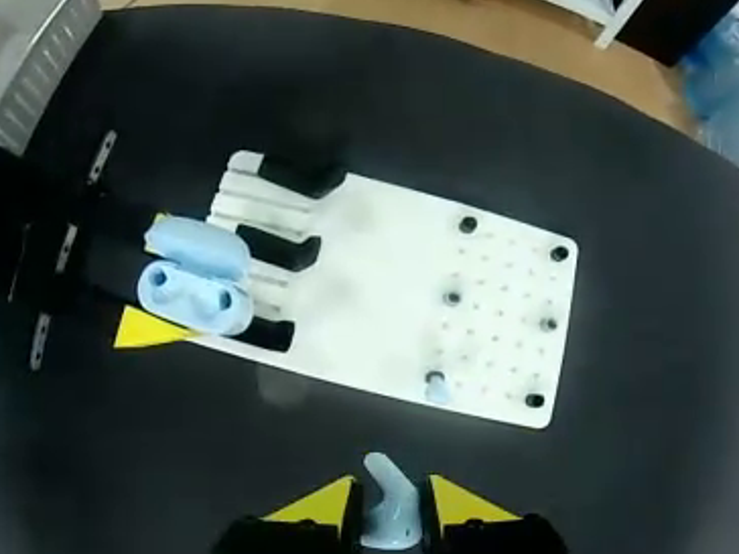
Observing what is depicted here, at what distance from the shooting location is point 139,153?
34.1cm

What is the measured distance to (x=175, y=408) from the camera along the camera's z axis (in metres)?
0.292

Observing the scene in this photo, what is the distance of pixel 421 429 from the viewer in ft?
0.979

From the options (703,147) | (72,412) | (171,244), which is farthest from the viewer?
(703,147)

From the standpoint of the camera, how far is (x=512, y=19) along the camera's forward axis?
1.375 metres

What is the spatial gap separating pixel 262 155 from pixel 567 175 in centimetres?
26.7

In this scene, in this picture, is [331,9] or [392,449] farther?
[331,9]

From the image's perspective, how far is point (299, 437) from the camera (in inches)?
11.54

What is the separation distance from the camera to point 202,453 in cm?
28.6

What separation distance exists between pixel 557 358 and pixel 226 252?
0.842 feet

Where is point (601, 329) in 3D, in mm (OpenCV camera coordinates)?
(195, 41, 323)

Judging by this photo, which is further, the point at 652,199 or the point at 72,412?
the point at 652,199

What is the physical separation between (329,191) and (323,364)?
12.4 centimetres

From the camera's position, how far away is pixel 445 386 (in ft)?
0.904

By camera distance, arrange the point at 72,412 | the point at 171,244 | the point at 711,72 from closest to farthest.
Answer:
the point at 171,244 < the point at 72,412 < the point at 711,72

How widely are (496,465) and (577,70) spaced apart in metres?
1.544

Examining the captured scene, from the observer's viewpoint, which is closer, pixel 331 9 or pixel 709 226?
pixel 709 226

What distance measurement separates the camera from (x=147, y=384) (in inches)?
11.60

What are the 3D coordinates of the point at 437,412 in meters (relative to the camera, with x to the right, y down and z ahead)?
(0.049, 0.099, 0.301)

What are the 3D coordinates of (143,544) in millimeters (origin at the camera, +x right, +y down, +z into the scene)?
(-191, 207, 262)

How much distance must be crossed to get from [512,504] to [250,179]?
1.080ft

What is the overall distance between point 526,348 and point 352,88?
270 millimetres

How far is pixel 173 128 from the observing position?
348 mm
